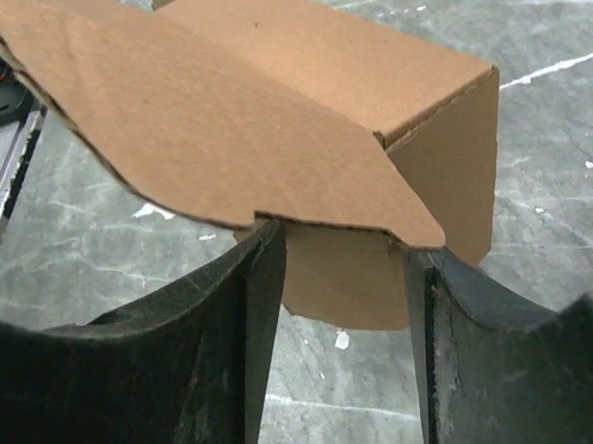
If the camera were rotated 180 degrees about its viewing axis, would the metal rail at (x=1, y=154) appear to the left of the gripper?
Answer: no
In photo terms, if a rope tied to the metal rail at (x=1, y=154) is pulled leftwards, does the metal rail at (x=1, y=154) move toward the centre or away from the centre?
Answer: away from the centre
